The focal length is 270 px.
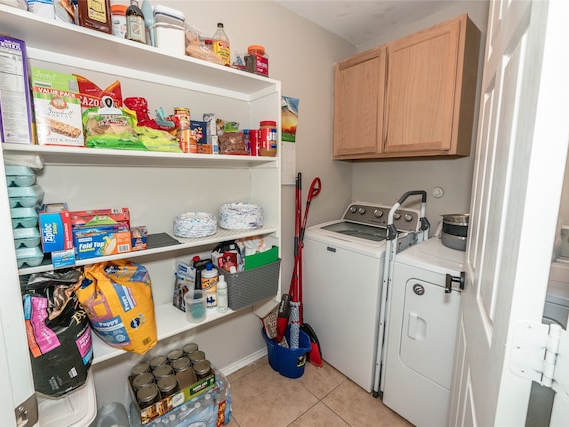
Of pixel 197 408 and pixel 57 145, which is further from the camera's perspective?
pixel 197 408

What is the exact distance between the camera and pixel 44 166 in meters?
1.14

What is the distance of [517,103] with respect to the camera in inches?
21.9

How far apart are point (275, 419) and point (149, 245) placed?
4.11 ft

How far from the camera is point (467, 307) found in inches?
40.6

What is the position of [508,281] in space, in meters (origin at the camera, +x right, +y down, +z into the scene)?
(0.42, 0.13, 0.52)

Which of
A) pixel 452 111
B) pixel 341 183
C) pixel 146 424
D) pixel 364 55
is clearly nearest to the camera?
pixel 146 424

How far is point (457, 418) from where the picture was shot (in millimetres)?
1004

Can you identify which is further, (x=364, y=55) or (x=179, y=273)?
(x=364, y=55)

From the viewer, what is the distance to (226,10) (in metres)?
1.60

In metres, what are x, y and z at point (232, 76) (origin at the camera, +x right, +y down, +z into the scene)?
(-0.27, -0.71, 1.41)

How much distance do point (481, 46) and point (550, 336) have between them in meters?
2.00

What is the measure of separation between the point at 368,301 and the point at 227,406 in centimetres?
102

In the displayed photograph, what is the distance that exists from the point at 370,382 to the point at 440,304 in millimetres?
759

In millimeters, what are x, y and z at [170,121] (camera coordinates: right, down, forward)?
(-547, -440, 1294)

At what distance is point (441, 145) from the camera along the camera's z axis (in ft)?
5.50

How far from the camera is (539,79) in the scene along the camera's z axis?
43cm

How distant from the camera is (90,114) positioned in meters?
1.05

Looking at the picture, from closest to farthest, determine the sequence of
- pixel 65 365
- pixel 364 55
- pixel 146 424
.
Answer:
pixel 65 365
pixel 146 424
pixel 364 55

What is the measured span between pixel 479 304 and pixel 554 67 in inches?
25.0

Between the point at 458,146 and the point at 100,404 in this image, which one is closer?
the point at 100,404

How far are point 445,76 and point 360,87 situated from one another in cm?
59

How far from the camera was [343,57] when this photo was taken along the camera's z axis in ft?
7.51
